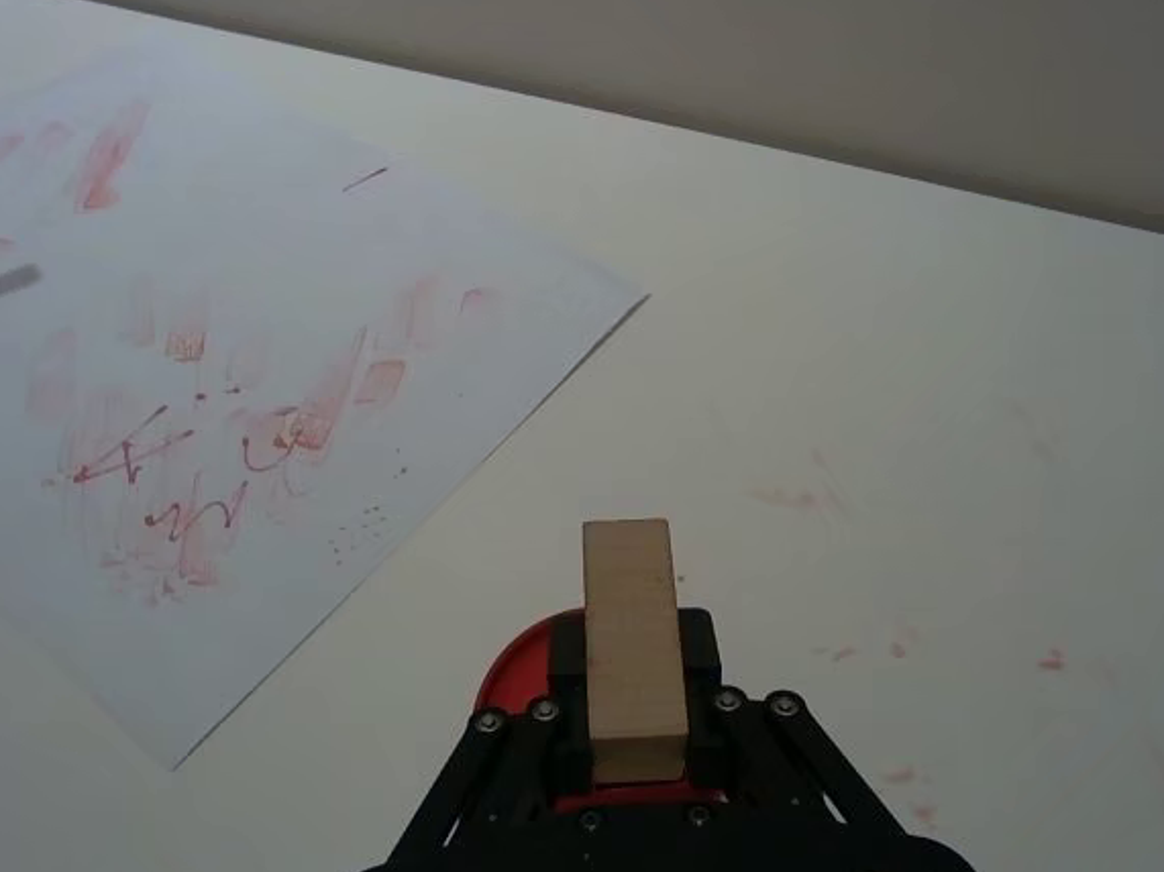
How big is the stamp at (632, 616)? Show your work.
Real span ≈ 5.0 cm
Edges: (628, 521), (641, 783)
Apparent span = √((641 - 628)² + (783 - 521)²) = 262 px
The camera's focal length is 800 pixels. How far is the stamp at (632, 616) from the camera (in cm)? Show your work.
Distance from the camera = focal length × real span / apparent span = 800 × 5.0 / 262 = 15.3 cm
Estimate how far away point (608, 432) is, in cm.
26.8
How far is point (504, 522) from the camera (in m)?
0.251
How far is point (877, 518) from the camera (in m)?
0.255
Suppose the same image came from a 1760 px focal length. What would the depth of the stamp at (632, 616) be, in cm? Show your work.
Distance from the camera = focal length × real span / apparent span = 1760 × 5.0 / 262 = 33.6 cm
